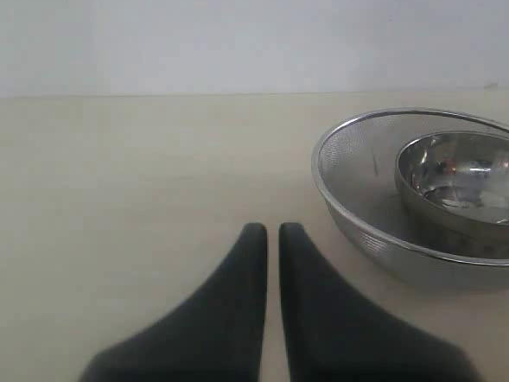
- the strainer @ (354, 175) distance to camera: 40 cm
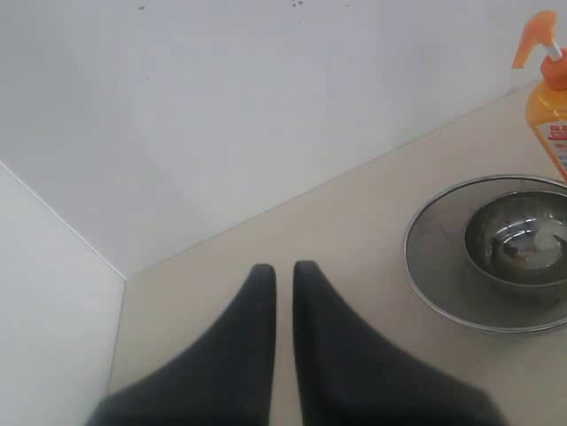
- the orange soap bottle @ (549, 98) distance to camera: 42 cm
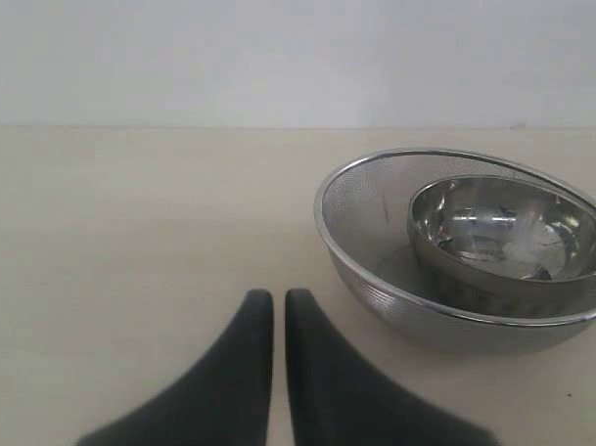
- the bowl @ (498, 230) distance to camera: 36 cm
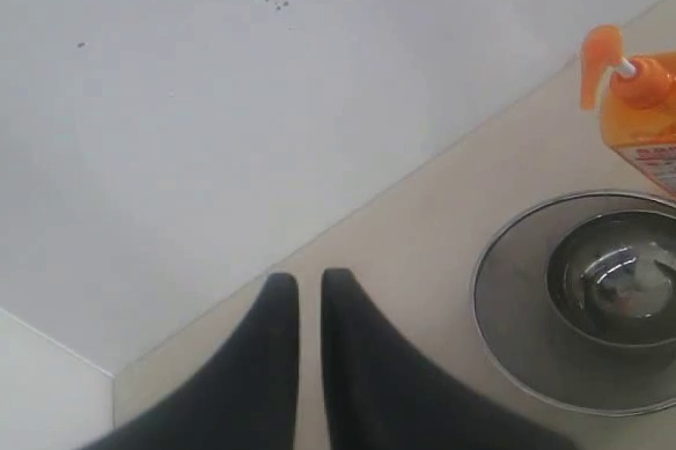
- the bottle @ (648, 115) distance to camera: 43 cm
